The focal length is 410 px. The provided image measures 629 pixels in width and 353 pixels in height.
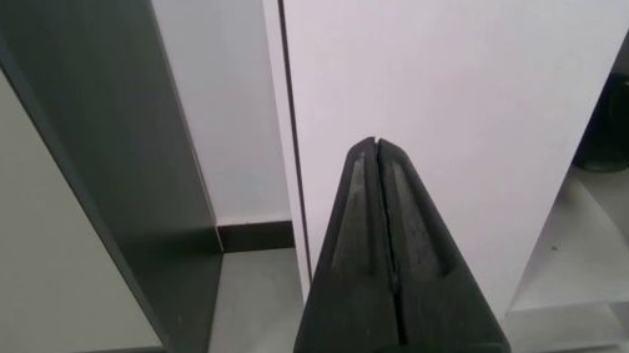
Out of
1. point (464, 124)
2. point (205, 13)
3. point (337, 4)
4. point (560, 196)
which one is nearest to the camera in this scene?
point (337, 4)

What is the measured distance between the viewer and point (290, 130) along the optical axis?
303 millimetres

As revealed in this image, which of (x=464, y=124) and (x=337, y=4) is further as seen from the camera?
(x=464, y=124)

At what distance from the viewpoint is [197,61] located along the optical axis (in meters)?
0.55

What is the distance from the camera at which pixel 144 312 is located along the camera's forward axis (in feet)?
1.51

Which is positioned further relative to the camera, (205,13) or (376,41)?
(205,13)

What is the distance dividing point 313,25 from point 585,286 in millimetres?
538

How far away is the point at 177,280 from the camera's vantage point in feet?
1.80

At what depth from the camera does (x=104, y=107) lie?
1.262 feet

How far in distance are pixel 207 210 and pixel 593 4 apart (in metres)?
0.59

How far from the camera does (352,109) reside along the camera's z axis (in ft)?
0.97

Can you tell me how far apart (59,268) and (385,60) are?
0.35 m

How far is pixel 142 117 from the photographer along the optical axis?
466mm

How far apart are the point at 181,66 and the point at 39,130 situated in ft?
0.92

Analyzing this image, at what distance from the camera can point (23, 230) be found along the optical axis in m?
0.36

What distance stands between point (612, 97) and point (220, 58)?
49.2 cm

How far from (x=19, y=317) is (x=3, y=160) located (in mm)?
227

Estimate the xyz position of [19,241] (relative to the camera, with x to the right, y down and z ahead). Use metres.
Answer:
(-0.254, 0.056, 0.373)

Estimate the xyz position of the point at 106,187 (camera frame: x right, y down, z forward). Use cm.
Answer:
(-18.6, 1.0, 38.3)

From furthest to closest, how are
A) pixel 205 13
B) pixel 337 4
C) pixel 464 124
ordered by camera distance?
pixel 205 13 → pixel 464 124 → pixel 337 4

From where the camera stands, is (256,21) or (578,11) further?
(256,21)

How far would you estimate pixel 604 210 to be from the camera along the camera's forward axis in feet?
2.08

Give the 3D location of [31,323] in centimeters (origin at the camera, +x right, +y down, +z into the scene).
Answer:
(-30.0, 15.7, 46.1)
